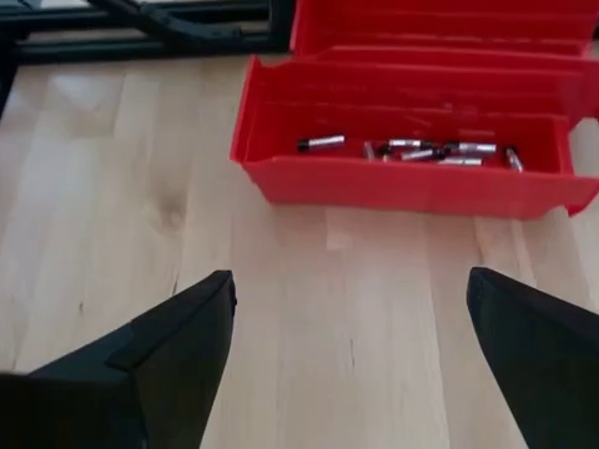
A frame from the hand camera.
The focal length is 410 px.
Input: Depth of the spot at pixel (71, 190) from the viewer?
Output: 0.44 meters
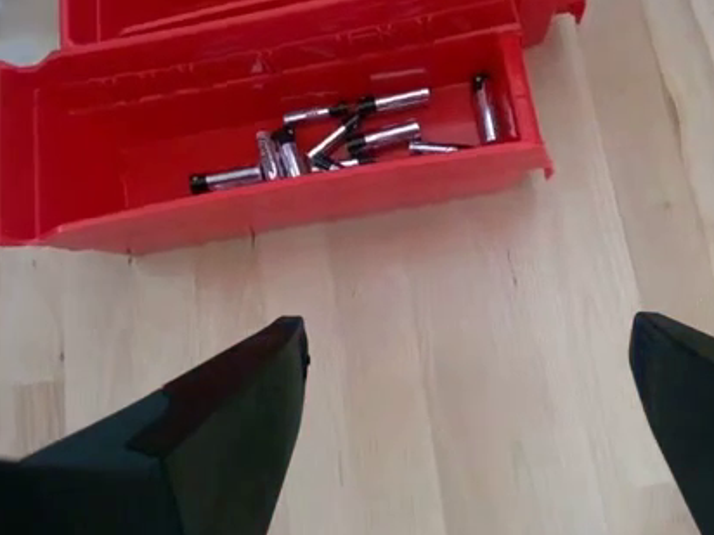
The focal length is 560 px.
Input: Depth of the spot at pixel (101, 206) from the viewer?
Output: 0.38 meters
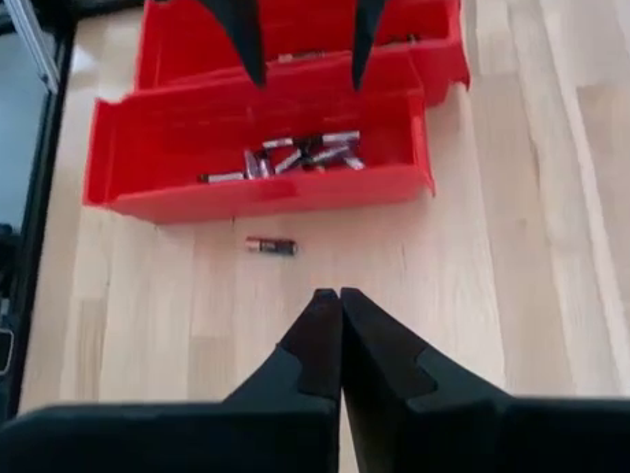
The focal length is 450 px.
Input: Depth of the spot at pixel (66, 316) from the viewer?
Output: 0.46 meters
